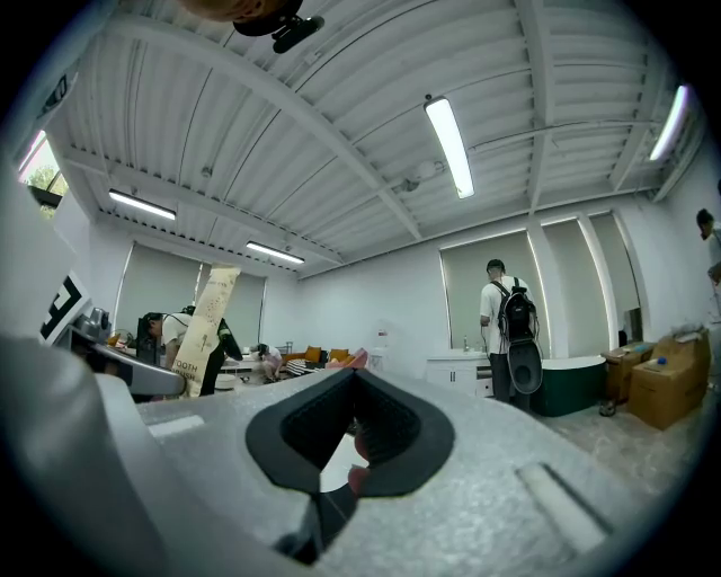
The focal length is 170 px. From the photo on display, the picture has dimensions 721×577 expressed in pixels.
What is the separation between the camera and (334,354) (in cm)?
354.9

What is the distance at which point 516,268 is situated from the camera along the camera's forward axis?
2.186m

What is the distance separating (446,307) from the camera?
2719 millimetres

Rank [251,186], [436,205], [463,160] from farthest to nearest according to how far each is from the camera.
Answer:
[436,205] → [251,186] → [463,160]

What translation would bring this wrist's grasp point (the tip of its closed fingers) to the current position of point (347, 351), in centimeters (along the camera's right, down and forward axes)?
(-21.1, 134.9, 337.7)

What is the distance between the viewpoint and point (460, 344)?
248.1 centimetres

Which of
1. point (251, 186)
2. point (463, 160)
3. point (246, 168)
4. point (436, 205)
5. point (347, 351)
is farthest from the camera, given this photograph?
point (347, 351)

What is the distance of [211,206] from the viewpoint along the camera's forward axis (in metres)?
1.960

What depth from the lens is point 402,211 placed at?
2.324 metres

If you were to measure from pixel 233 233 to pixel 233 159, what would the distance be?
1.942 m

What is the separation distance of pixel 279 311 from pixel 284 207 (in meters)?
3.197

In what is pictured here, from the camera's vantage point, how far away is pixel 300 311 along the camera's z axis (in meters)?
4.998

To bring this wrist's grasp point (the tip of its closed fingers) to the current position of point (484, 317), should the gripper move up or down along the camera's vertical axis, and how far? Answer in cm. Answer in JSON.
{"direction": "down", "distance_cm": 26.9}

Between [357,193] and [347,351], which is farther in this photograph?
[347,351]

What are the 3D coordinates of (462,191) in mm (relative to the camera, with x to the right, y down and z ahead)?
(1194, -1073, 1633)

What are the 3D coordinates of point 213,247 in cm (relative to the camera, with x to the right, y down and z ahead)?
(-351.4, -91.6, 339.4)

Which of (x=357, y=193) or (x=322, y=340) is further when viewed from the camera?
(x=322, y=340)

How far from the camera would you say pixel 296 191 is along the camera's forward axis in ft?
6.875

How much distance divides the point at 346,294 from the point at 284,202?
2.442 meters

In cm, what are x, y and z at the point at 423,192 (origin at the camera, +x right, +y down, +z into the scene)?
(91.7, -130.6, 215.2)

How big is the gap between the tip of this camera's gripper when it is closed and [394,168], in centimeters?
226.0

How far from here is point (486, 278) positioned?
2.465 metres

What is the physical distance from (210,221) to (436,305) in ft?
14.482

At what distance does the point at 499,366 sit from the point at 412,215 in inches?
96.27

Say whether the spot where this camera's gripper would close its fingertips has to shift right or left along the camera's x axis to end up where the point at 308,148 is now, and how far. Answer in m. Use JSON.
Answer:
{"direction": "left", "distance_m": 0.517}

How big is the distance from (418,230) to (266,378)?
169.83 inches

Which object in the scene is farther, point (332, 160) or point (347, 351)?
point (347, 351)
